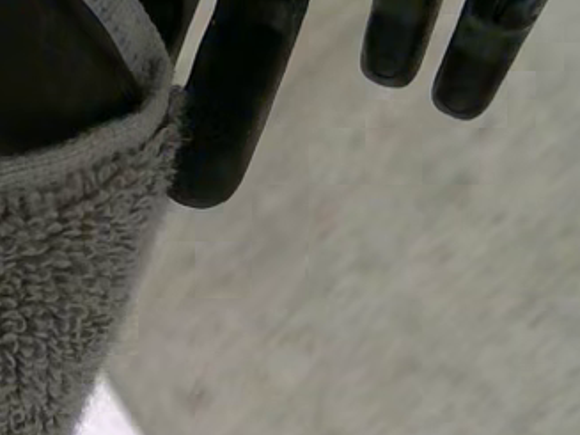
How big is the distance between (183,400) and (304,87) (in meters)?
0.336

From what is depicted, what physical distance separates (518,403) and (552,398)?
27mm

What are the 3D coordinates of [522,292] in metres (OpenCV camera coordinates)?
(0.201, 0.066, 0.644)

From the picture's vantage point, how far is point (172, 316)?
70.9 cm

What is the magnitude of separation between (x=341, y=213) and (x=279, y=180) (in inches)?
2.79

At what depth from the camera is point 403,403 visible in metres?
0.651

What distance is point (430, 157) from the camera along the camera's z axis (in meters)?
0.679

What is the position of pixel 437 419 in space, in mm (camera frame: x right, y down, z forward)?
(131, 183, 642)

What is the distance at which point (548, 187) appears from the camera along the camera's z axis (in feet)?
2.141

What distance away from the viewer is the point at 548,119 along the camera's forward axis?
66.1 centimetres

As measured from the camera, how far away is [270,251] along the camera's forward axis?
69.8 cm

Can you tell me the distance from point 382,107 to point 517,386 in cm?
28.2

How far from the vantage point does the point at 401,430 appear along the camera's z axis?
2.123ft

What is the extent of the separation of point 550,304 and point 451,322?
0.083 m

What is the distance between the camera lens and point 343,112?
70.3 centimetres

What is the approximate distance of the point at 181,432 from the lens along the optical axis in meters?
0.689

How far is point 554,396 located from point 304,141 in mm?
323

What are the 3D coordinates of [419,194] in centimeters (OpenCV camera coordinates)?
(11.8, -2.0, 67.6)
